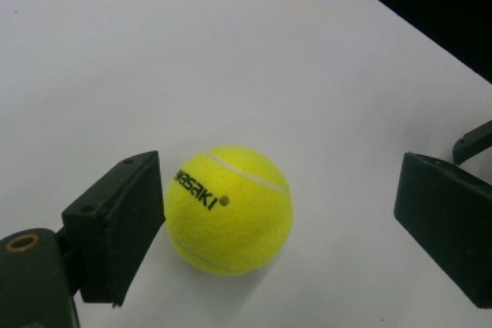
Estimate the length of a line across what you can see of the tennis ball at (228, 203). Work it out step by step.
Actual span ~ 6.1 cm
Edge pixels: (228, 146), (228, 275)
Span in pixels = 275 - 146 = 129 px
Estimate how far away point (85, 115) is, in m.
0.194
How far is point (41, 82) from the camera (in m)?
0.196
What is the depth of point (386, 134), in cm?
27.4
